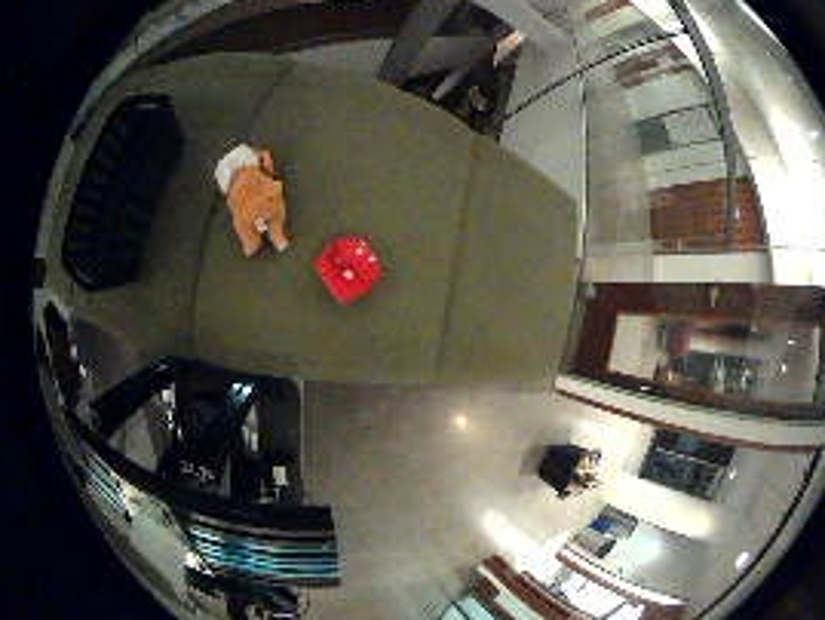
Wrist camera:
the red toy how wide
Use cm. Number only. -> 10.0
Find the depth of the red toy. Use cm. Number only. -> 39.9
